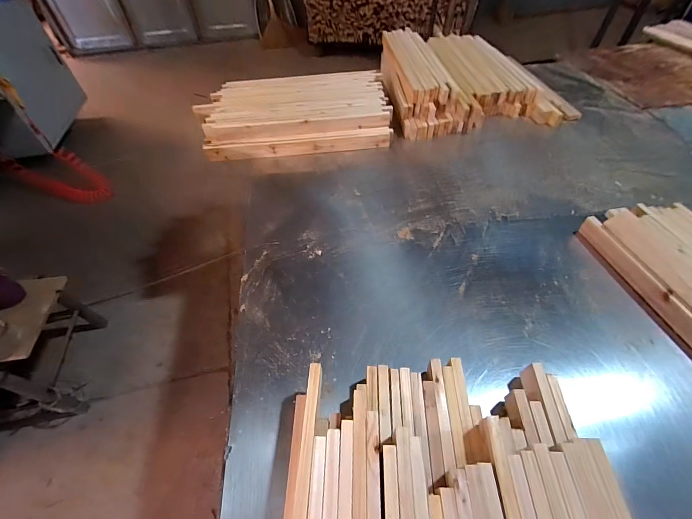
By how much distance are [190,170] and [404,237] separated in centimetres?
160.2

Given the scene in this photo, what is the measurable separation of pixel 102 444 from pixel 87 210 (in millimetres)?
1303

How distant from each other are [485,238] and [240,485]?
61.0 centimetres

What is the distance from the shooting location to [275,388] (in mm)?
488

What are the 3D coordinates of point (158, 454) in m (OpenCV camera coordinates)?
(-0.599, 0.624, 1.024)

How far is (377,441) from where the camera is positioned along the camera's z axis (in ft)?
1.209

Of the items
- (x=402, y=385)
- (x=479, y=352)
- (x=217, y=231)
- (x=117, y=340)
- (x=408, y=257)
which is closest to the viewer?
(x=402, y=385)

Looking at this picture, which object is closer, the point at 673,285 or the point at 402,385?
the point at 402,385

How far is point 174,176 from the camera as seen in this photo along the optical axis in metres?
1.808

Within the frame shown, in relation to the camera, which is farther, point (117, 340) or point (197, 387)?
point (117, 340)

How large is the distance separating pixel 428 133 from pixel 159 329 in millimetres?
1258

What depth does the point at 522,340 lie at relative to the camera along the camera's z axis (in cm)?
53.3

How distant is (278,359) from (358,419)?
188 millimetres

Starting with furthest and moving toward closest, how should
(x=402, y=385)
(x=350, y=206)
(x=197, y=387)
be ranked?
(x=197, y=387), (x=350, y=206), (x=402, y=385)

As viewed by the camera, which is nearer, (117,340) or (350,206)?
(350,206)

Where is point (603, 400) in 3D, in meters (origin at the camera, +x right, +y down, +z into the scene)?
(0.376, 0.205, 0.468)

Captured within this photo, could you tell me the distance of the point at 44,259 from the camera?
5.575 ft

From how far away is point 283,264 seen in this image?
2.119 feet

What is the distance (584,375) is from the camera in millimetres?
491

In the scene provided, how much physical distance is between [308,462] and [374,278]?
1.117ft

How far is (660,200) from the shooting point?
73.8 cm

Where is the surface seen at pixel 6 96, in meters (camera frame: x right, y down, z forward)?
(-1.458, -0.700, 1.377)

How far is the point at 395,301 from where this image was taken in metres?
0.592
